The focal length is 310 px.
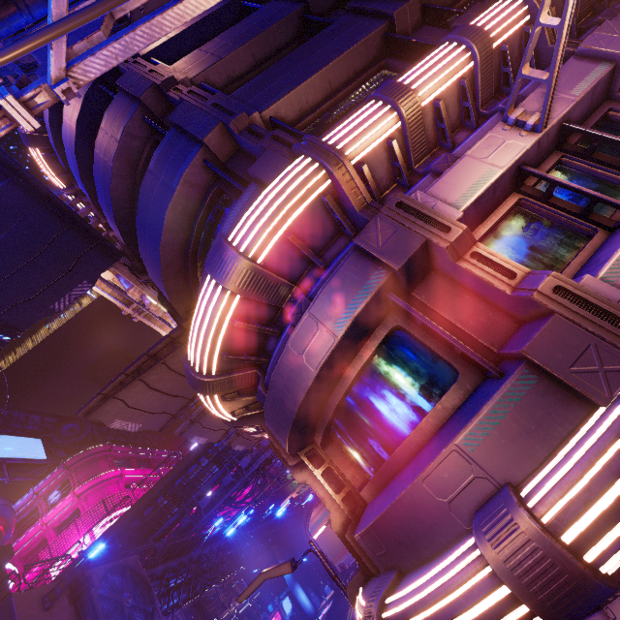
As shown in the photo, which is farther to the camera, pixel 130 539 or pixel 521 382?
pixel 130 539

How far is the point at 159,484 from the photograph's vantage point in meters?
28.8

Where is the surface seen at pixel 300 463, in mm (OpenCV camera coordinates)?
(-193, 3221, 6504)

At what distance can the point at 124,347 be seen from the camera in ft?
257

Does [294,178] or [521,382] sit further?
[294,178]

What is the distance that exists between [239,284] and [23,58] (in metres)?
4.35

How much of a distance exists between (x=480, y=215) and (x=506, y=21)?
3.78 metres

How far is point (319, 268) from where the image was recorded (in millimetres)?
5055

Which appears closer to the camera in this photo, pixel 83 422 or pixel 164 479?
pixel 164 479

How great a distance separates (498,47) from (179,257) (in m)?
7.35

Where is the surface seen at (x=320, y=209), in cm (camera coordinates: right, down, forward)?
(16, -153, 473)

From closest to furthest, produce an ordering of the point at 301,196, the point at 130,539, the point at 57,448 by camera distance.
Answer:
the point at 301,196 < the point at 130,539 < the point at 57,448

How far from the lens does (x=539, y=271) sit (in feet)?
11.0

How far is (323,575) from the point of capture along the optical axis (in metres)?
52.5

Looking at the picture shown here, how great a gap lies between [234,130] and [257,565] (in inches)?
2690

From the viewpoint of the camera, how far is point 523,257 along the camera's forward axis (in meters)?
4.56

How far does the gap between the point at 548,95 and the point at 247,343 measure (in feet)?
18.9

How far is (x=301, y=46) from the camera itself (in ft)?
24.5

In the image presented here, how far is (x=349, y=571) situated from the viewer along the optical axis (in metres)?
52.7

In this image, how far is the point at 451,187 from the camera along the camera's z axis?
14.8 feet

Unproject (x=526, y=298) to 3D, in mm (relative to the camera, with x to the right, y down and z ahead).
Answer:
(2247, -116, 3217)

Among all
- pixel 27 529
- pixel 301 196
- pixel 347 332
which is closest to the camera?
pixel 347 332

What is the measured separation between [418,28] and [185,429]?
1596 cm
